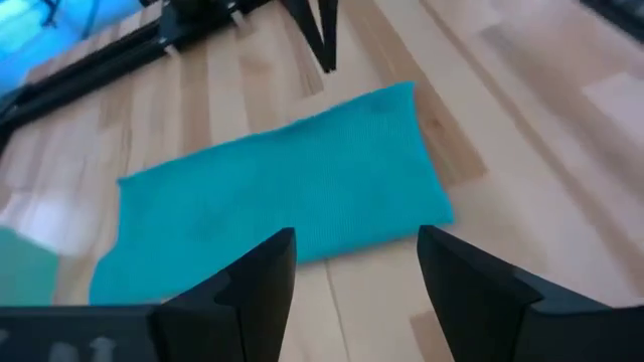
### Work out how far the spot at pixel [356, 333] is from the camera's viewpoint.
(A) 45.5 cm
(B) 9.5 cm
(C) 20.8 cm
C

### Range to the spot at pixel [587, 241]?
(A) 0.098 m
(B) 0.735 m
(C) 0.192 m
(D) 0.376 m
C

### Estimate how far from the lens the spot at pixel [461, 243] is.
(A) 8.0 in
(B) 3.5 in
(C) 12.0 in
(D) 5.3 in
B

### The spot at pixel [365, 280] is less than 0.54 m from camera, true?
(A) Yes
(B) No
A

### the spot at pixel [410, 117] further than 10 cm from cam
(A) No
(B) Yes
B

